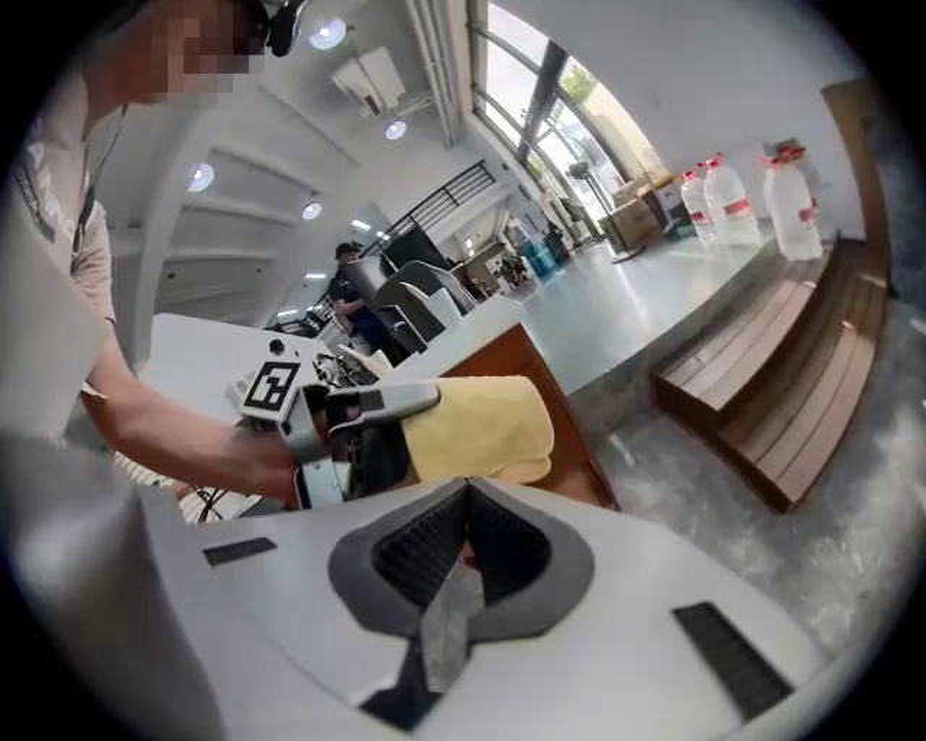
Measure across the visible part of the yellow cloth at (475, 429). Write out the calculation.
Real size ≈ 14.8 cm
Endpoints: (404, 429), (551, 429)
Size in the image = 551 - 404 = 147 px
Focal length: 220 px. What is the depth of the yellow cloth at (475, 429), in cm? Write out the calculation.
Distance = focal length * real size / size in the image = 220 * 14.8 / 147 = 22.1 cm
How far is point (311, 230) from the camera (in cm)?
460.8
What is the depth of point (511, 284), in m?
5.539
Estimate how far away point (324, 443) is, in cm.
16.0
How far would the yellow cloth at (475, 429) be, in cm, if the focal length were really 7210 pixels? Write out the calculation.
Distance = focal length * real size / size in the image = 7210 * 14.8 / 147 = 725.9 cm
